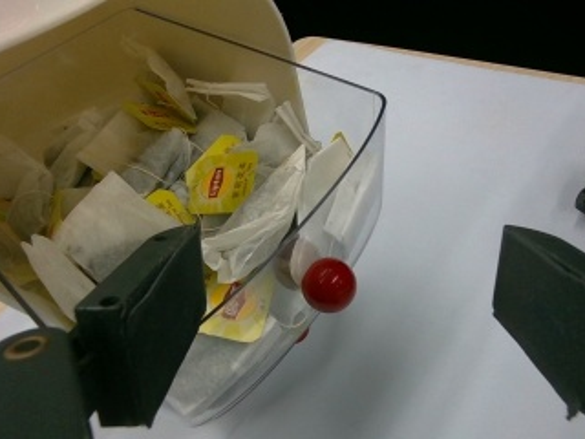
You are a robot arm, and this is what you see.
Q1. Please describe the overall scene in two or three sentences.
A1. A transparent compartment filled with tea bags, some bearing yellow tags, projects from a cream-coloured container. A glossy red knob is attached to its front, and a white surface lies beneath and beside it. Two dark gripper fingers extend into the view from the left and right.

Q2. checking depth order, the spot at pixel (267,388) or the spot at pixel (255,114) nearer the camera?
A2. the spot at pixel (255,114)

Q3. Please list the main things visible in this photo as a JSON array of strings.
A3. ["transparent drawer", "tea bags", "yellow tea bag tags", "red round knob", "cream-coloured container body", "white tabletop", "dark gripper fingers"]

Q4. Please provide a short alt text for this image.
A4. Dark gripper fingers are positioned near a clear, red-knobbed compartment full of tea bags.

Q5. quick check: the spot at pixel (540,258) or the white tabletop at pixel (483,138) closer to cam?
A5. the spot at pixel (540,258)

